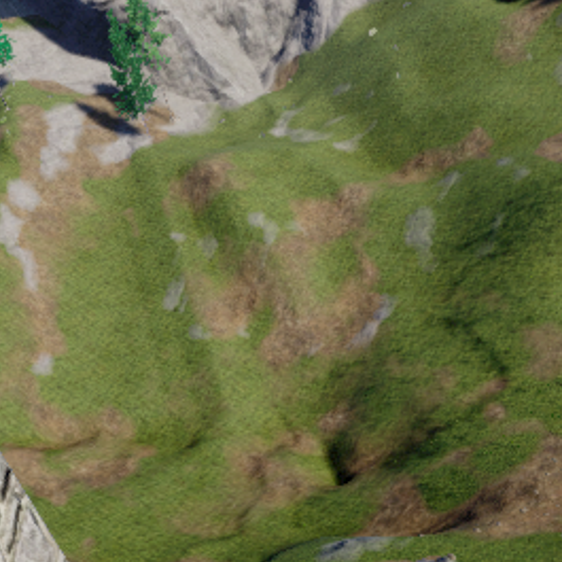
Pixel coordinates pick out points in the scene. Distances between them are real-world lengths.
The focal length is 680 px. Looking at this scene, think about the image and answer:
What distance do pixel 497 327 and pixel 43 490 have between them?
29.0m

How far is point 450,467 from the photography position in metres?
34.7

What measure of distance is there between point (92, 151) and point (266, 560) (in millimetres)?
46069

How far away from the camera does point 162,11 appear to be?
73894 millimetres

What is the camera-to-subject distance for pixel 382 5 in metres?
77.2

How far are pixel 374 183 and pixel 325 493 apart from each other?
2933 centimetres

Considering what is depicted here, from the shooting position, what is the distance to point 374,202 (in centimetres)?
5640

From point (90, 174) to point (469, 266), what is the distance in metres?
34.6

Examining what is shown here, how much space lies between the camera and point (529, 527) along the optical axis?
90.3 feet

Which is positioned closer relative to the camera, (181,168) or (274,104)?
(181,168)

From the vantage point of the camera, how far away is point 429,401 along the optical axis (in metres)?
40.2

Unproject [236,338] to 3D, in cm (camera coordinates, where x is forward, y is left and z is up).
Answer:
(5004, 341, -446)

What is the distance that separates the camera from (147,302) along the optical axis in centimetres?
5371

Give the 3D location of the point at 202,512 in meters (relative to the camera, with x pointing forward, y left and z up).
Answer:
(36.83, 4.46, -13.25)

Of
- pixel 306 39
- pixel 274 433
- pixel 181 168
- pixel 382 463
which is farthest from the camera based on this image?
pixel 306 39

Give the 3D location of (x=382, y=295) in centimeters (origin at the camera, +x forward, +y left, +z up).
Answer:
(5029, -694, -151)

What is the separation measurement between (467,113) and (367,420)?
97.6 ft

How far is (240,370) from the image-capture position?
157ft

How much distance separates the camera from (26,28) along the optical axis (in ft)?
255

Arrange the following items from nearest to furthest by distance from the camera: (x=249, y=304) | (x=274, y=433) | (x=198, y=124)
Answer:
(x=274, y=433)
(x=249, y=304)
(x=198, y=124)

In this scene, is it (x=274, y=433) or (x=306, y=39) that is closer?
(x=274, y=433)

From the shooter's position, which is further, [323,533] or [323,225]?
[323,225]

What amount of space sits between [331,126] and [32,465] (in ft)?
141
